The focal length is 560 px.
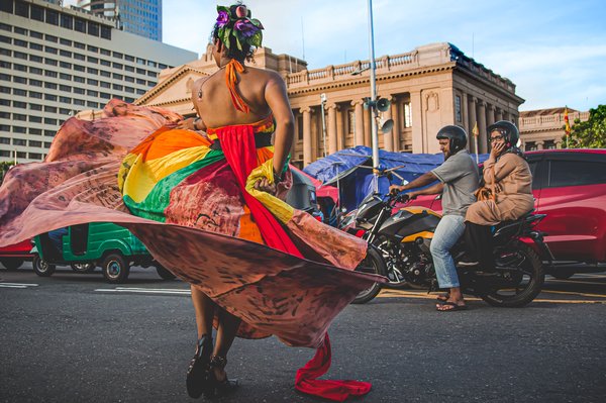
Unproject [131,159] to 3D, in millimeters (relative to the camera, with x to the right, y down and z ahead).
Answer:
(-903, -224, 2934)

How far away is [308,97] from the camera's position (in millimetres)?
59469

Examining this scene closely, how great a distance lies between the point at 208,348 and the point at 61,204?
0.98 m

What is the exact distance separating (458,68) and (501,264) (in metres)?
48.1

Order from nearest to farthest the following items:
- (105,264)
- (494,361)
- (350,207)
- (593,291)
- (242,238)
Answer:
1. (242,238)
2. (494,361)
3. (593,291)
4. (105,264)
5. (350,207)

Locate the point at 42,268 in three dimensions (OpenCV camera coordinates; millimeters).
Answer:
(-5459, 1399, 11680)

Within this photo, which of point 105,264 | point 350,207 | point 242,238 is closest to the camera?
point 242,238

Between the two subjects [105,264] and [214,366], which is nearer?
[214,366]

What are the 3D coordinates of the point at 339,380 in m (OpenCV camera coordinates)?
(0.20, 0.95, 2.95)

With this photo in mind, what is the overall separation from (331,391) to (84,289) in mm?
6706

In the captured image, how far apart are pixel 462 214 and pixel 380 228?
1000 mm

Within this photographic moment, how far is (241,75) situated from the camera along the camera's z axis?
2.84 m

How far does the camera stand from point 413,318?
16.4 feet

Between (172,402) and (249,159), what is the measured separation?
124 centimetres

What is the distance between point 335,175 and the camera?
2462 cm

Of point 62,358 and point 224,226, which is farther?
point 62,358

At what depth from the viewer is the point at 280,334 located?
8.42 feet

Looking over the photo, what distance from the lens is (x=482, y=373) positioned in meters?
3.10

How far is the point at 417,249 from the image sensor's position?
6023mm

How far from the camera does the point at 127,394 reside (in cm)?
286

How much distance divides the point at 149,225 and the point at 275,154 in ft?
2.37

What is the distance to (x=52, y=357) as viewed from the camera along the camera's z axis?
3.80 metres

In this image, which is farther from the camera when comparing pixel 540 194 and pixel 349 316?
pixel 540 194
